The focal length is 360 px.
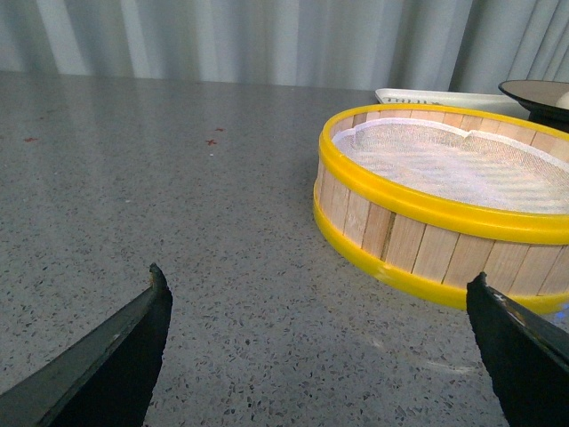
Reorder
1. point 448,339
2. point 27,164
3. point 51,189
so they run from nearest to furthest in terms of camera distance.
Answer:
point 448,339, point 51,189, point 27,164

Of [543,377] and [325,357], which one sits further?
[325,357]

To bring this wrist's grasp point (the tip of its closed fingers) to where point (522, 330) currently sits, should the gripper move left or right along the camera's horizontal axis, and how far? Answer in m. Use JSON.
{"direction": "right", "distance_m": 0.044}

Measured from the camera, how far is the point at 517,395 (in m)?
0.081

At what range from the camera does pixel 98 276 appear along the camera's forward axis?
0.221 m

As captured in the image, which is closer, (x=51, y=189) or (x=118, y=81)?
(x=51, y=189)

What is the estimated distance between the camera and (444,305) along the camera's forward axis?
213mm

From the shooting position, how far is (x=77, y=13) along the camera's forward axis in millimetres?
658

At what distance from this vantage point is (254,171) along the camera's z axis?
14.40 inches

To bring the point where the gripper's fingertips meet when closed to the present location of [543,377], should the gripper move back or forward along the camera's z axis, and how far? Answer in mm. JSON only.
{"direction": "back", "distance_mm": 28}

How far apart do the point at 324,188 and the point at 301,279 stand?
73 millimetres

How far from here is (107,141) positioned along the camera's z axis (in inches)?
16.42

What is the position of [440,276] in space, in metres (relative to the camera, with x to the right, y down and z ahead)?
(0.091, 0.033, 0.205)

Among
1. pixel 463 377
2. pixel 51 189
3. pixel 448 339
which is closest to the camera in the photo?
pixel 463 377

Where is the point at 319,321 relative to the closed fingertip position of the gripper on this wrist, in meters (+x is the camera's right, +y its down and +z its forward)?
(0.011, 0.036, 0.097)

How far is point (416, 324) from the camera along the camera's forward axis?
20.1 centimetres

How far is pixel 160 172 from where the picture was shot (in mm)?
354

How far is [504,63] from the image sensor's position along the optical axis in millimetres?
663

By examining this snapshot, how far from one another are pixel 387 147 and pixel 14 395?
344 millimetres

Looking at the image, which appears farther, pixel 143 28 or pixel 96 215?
pixel 143 28

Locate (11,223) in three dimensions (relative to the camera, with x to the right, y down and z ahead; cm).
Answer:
(-20.7, 0.4, 26.7)

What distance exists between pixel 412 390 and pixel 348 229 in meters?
0.105

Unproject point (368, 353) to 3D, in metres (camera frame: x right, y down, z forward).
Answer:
(0.043, 0.070, 0.182)

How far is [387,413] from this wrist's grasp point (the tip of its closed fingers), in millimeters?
92

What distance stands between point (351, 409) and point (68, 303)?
0.538 feet

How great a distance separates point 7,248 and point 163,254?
0.107 meters

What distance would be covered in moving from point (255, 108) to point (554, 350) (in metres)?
0.547
